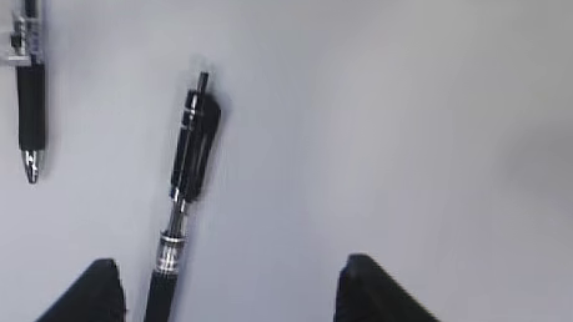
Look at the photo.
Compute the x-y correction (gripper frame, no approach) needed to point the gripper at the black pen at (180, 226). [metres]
left by 0.018 and down by 0.072

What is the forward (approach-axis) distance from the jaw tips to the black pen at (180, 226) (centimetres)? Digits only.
13.4

